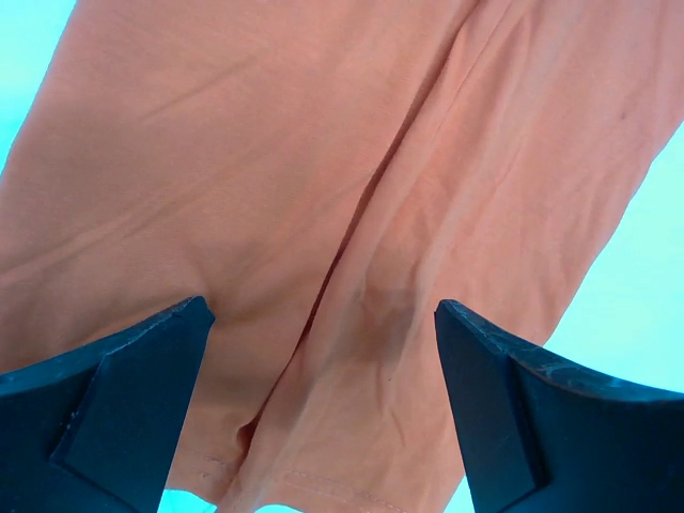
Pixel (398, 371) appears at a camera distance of 17.0 centimeters.
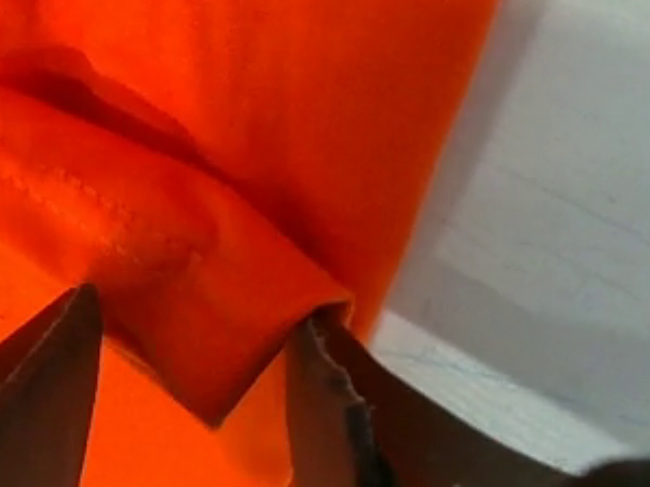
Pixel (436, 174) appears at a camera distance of 13.8 centimeters.
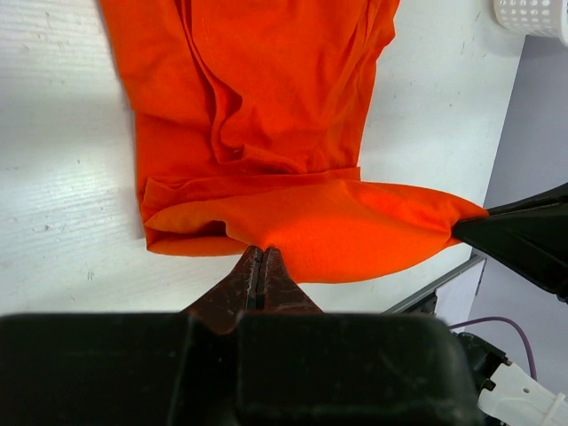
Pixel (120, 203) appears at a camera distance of 23.9 centimeters.
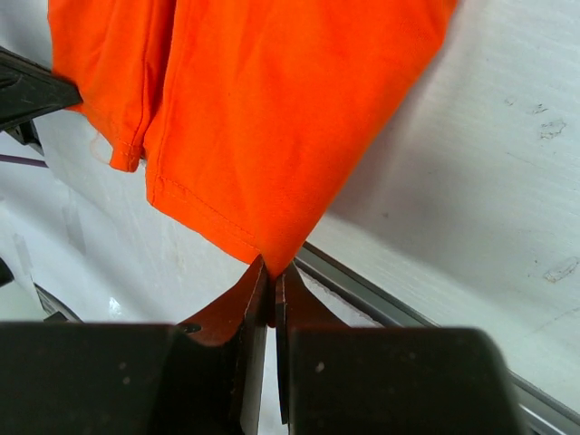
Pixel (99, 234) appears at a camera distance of 38.4 centimeters.
